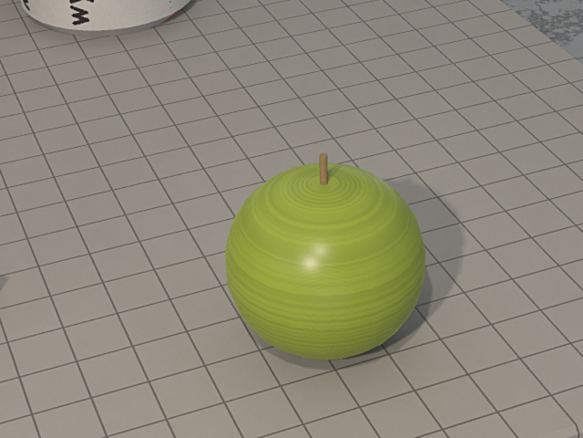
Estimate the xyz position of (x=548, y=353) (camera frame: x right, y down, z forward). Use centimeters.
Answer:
(8.4, 4.4, 41.6)

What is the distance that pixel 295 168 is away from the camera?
0.41 meters

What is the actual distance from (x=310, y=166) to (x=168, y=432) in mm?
94

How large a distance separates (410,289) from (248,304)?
0.05 m

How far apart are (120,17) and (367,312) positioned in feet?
0.90

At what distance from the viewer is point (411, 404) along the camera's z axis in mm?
398

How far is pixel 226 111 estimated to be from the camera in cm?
55.2

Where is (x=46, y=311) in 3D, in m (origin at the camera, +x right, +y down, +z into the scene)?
(-0.085, 0.032, 0.441)

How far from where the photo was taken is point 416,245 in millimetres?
396

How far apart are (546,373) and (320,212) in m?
0.09

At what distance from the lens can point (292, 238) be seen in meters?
0.38

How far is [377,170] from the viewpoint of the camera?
1.673 feet

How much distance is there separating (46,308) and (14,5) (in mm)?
255

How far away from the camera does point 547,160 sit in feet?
1.68

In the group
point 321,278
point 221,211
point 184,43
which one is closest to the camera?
point 321,278

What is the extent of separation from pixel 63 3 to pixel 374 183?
10.24 inches

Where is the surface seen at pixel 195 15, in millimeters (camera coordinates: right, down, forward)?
(-48, -101, 632)

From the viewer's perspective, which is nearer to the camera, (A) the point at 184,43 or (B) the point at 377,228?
(B) the point at 377,228

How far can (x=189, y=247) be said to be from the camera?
1.542ft

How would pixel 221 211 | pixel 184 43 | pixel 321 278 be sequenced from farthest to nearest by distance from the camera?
pixel 184 43, pixel 221 211, pixel 321 278

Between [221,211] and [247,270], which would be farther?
[221,211]

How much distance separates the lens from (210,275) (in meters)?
0.46
